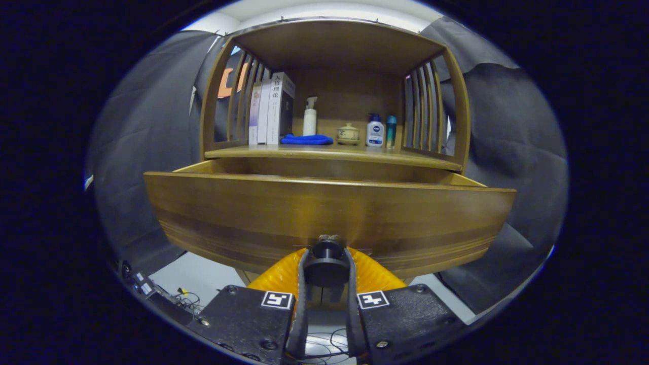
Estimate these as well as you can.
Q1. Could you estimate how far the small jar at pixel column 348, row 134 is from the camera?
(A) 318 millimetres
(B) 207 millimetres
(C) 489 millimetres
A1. (C)

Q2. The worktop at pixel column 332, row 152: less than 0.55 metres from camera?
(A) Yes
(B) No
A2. (A)

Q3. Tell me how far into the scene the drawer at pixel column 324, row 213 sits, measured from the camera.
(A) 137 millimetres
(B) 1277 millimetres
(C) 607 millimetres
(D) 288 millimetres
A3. (A)

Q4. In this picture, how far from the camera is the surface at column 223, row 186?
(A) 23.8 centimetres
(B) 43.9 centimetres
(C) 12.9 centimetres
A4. (C)

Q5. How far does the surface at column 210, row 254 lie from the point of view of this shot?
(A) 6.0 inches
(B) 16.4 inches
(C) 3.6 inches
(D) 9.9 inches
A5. (A)

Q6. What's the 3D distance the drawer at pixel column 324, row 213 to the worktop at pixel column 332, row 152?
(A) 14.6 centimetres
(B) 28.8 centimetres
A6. (A)

